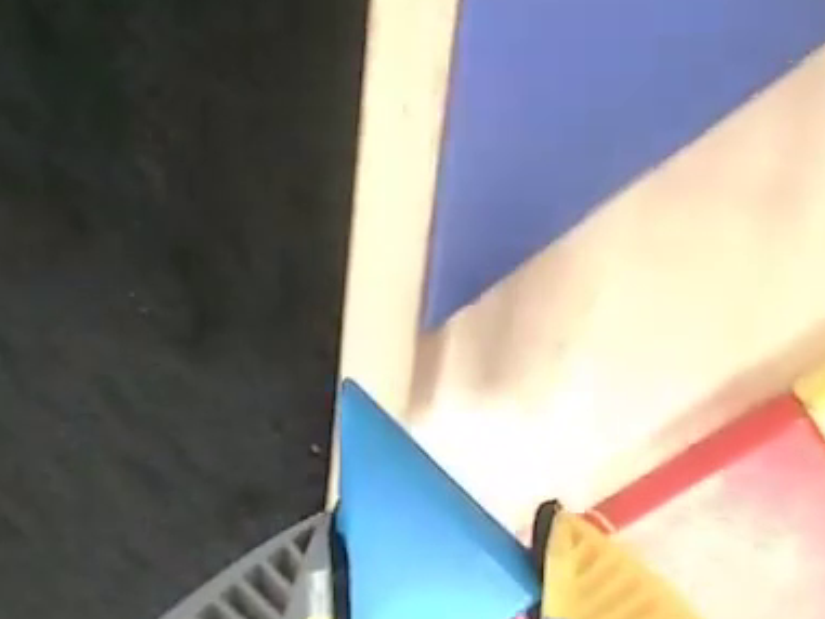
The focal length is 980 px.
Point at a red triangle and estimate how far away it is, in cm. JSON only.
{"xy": [793, 583], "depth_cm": 14.5}
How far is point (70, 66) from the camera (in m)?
0.12
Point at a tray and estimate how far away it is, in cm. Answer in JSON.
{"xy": [371, 215], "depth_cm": 12.4}
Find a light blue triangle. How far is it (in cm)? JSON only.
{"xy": [414, 572], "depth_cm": 11.6}
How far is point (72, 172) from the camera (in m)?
0.13
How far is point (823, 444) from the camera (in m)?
0.13
